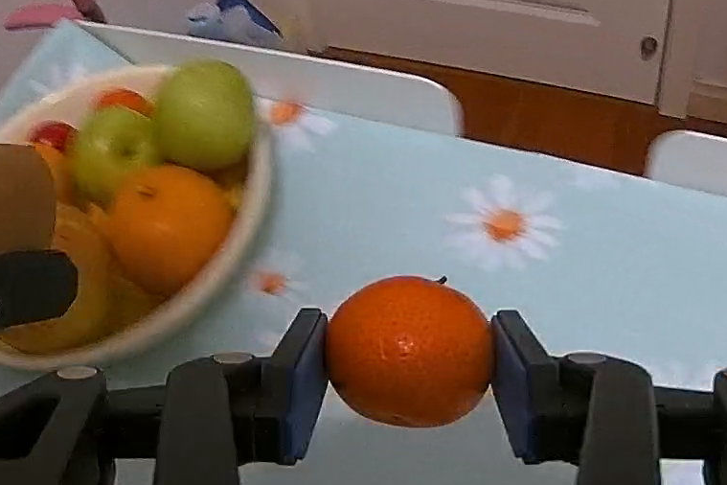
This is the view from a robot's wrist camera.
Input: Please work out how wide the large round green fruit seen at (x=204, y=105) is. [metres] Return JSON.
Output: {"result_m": 0.050}
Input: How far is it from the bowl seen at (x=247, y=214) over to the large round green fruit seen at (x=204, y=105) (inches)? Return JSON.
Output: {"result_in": 2.1}
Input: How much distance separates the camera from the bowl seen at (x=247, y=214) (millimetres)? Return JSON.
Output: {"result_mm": 326}
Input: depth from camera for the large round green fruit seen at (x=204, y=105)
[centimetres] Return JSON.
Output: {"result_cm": 32.5}
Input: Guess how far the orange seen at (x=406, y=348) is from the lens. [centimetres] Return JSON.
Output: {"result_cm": 12.4}
